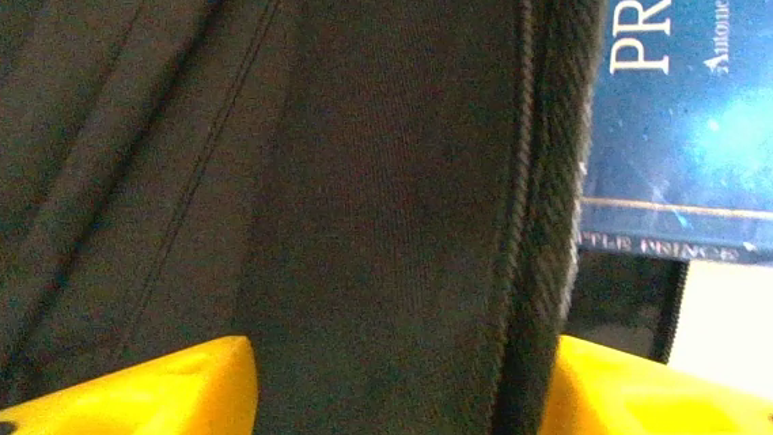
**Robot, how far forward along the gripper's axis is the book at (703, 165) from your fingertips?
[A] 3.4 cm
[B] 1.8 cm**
A

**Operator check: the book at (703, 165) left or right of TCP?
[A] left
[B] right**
B

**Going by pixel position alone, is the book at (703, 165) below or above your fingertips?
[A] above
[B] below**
A

